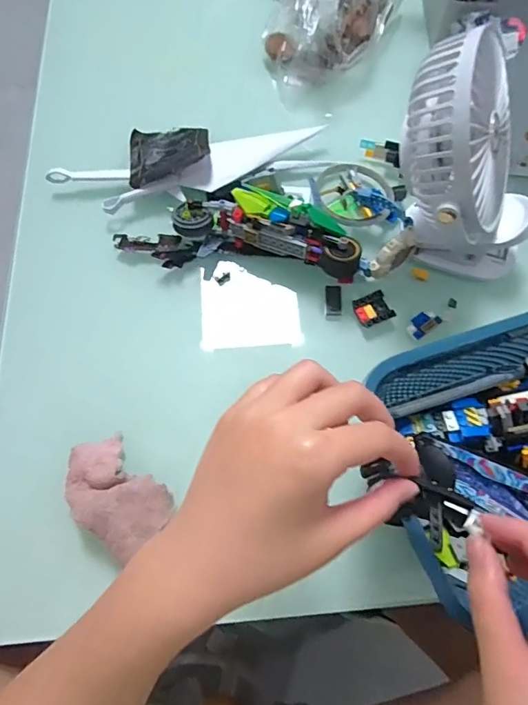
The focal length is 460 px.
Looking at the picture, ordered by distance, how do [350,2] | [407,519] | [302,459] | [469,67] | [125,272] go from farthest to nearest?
[350,2]
[125,272]
[469,67]
[407,519]
[302,459]

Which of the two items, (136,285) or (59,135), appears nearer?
(136,285)

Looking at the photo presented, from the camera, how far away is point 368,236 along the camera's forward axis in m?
0.484

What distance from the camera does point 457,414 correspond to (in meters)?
0.342

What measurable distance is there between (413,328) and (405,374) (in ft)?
0.388

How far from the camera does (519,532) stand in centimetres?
20.4

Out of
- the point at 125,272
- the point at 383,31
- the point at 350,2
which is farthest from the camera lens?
the point at 383,31

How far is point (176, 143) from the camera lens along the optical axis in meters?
0.507

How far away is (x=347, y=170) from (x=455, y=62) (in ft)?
0.638

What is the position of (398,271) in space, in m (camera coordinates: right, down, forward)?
(0.134, -0.081, 0.454)

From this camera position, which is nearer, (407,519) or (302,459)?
(302,459)

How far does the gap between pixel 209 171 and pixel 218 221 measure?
0.062m

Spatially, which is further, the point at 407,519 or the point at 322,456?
the point at 407,519

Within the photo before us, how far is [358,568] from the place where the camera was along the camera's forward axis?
0.362 m

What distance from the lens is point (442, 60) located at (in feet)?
1.037

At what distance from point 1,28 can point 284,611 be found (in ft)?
5.604

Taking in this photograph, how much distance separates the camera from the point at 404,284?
44.9 centimetres

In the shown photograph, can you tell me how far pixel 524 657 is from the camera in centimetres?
18.9

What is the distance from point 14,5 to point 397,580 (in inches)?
72.19

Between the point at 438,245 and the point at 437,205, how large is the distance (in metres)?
0.121

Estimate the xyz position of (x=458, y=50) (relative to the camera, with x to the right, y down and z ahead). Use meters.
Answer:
(0.132, -0.204, 0.309)

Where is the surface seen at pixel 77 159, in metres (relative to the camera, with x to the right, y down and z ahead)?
(-0.222, -0.230, 0.544)

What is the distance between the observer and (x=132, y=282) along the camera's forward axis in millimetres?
455
